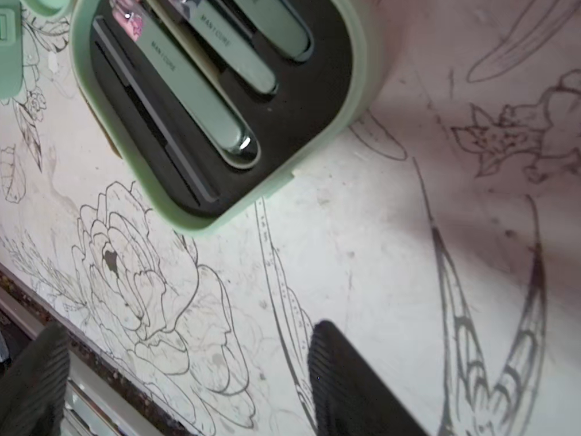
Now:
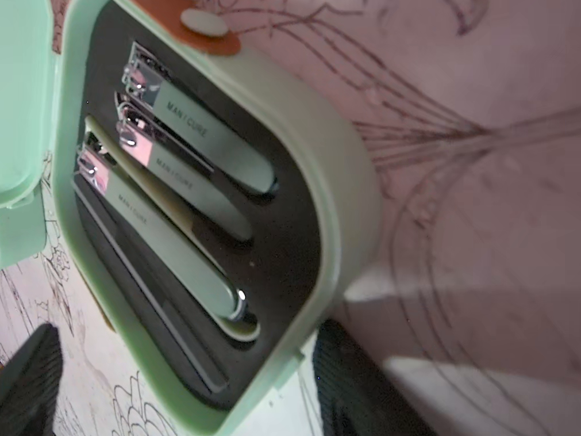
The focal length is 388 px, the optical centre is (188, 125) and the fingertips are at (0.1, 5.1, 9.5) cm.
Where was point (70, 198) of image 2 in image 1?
[86, 39]
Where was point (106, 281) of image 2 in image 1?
[110, 114]
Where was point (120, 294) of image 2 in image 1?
[123, 127]
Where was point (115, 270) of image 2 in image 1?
[122, 107]
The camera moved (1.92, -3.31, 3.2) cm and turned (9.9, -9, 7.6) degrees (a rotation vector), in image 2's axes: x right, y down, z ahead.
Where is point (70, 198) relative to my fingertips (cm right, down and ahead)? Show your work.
Same point in image 1: (86, 39)
Lens distortion: small, but non-square pixels can throw off triangulation
Depth by eye ≈ 14.8 cm
Right of the camera ≈ -4.5 cm
Down from the camera ≈ 2.6 cm
Offset = (right, down, depth) − fingertips = (-4.5, 2.6, 14.8) − (0.1, 5.1, 9.5) = (-4.6, -2.5, 5.3) cm
Would the fingertips close on that exact spot? no
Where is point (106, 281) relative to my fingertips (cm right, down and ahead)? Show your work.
Same point in image 1: (110, 114)
Lens distortion: small, but non-square pixels can throw off triangulation
Depth by eye ≈ 14.1 cm
Right of the camera ≈ -3.0 cm
Down from the camera ≈ 5.3 cm
Offset = (right, down, depth) − fingertips = (-3.0, 5.3, 14.1) − (0.1, 5.1, 9.5) = (-3.1, 0.2, 4.6) cm
Would the fingertips close on that exact spot? no
